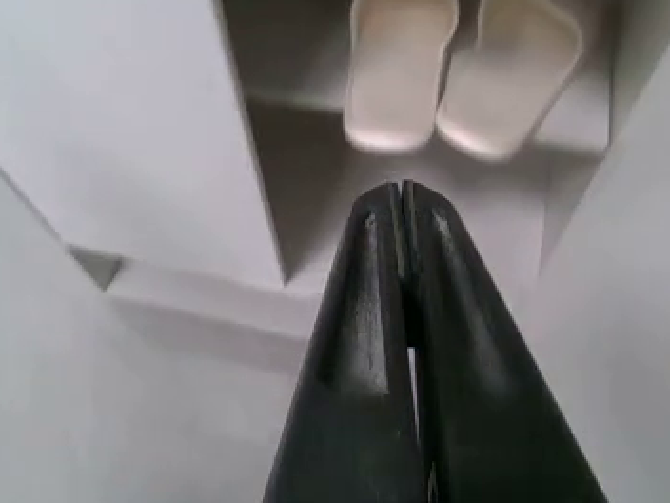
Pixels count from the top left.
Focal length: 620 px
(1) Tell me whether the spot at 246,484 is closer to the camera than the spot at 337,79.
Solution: No.
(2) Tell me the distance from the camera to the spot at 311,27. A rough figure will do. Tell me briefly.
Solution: I'd say 0.52 m.
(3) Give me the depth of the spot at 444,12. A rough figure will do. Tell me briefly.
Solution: About 0.48 m.
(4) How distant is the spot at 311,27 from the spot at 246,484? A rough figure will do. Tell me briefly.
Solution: About 0.48 m, straight-line.
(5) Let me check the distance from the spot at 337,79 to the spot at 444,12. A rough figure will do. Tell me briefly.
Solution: Around 0.10 m.
